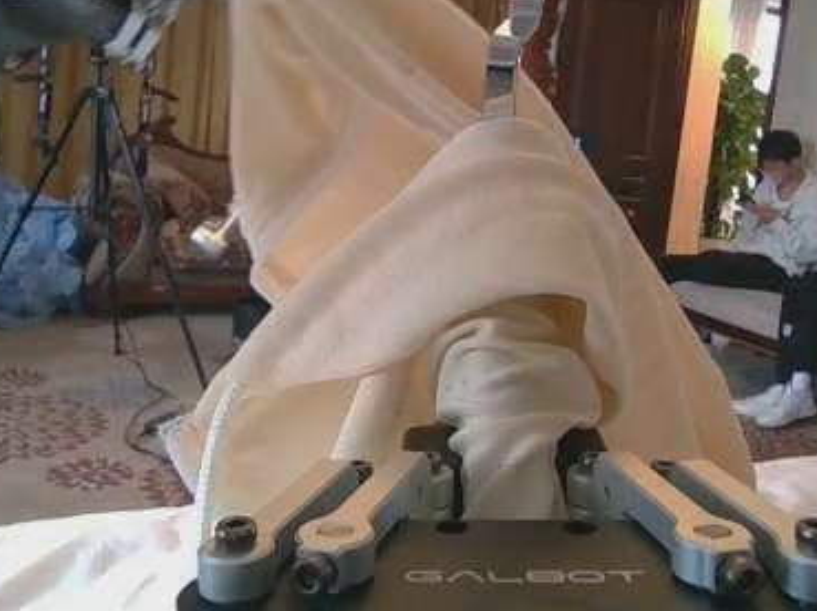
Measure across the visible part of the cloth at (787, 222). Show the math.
Physical size: about 45.3 cm
Endpoints: (770, 258), (810, 174)
Size in the image = sqrt((810 - 770)^2 + (258 - 174)^2) = 93 px
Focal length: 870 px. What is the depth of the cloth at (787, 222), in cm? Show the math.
Depth = focal length * physical size / size in the image = 870 * 45.3 / 93 = 423.8 cm
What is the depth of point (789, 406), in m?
3.329
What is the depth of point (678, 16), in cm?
536.6
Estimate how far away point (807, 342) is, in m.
3.337
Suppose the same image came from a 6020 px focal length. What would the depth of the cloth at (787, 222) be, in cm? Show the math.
Depth = focal length * physical size / size in the image = 6020 * 45.3 / 93 = 2932.3 cm
